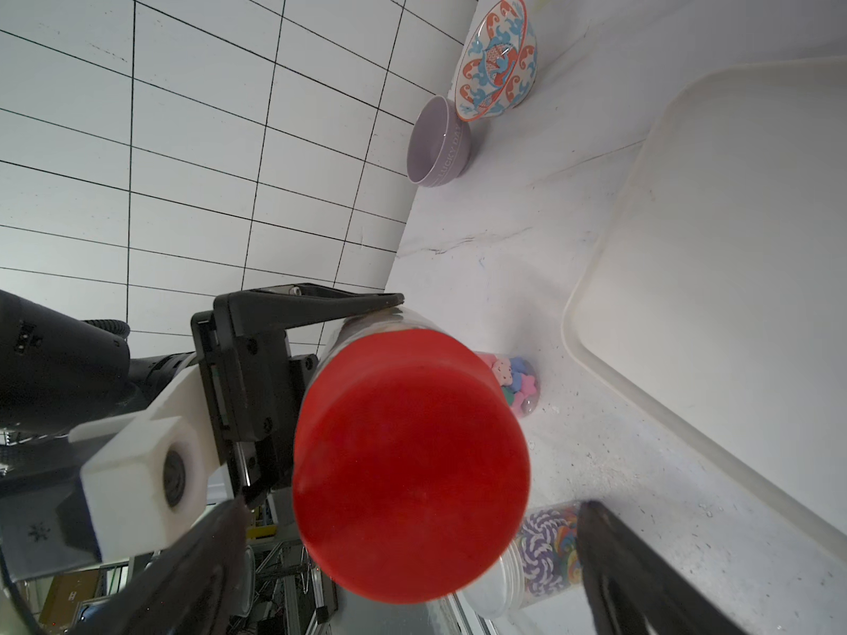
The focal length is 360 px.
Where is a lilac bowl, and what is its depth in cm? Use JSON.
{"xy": [432, 124], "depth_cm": 52.8}
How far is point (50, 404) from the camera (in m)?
0.174
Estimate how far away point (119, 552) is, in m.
0.107
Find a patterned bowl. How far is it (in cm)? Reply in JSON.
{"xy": [485, 73], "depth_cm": 46.3}
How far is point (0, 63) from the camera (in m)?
0.426
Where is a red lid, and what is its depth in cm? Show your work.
Position in the image: (411, 461)
Opposite edges: (295, 466), (529, 466)
Apparent span = 529 − 295 = 234 px
Actual span ≈ 5.7 cm
Distance = focal length × actual span ÷ apparent span = 360 × 5.7 ÷ 234 = 8.8 cm
